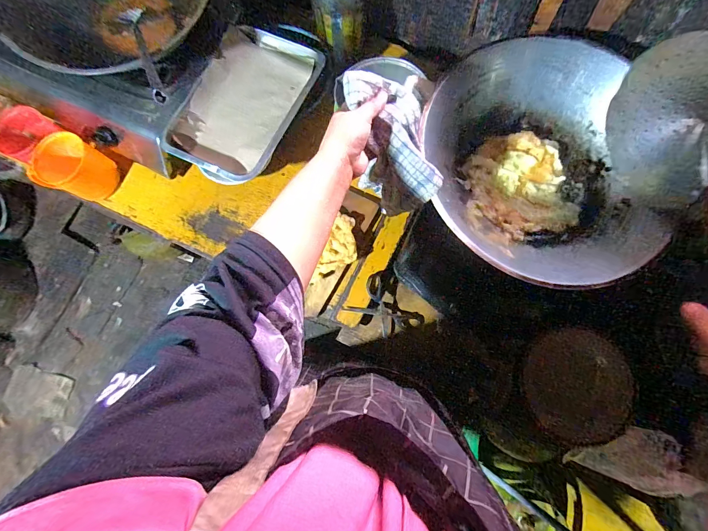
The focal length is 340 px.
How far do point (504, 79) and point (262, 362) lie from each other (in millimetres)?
565

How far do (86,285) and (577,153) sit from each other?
166.4 cm

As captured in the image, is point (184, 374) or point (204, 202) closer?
point (184, 374)

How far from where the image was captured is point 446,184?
54.2cm

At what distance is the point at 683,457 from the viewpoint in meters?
0.498

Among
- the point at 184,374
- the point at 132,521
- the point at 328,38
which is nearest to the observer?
the point at 132,521

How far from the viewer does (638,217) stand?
0.519 metres

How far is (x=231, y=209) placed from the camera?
0.732 meters

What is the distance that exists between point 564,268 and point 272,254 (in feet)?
1.370

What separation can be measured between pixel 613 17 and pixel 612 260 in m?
0.393

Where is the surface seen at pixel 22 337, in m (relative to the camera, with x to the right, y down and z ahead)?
(-1.277, 0.276, 1.331)

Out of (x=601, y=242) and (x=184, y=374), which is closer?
(x=184, y=374)

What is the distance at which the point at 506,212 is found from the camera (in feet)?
1.859

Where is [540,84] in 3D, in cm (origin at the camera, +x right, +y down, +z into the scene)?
(30.3, -29.4, 56.2)

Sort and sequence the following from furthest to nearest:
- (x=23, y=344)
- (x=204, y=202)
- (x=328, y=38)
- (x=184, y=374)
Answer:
(x=23, y=344), (x=204, y=202), (x=328, y=38), (x=184, y=374)

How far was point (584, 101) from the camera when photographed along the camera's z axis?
560 mm

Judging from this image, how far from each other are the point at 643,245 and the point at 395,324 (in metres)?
0.408

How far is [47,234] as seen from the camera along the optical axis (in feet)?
4.423

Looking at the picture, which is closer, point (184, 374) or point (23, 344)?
point (184, 374)

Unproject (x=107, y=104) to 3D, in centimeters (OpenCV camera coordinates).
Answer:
(-44.3, -28.9, 62.0)

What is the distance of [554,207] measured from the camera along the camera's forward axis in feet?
1.865

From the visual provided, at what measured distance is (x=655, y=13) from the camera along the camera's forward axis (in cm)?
52.2

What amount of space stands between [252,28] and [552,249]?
66.8 centimetres
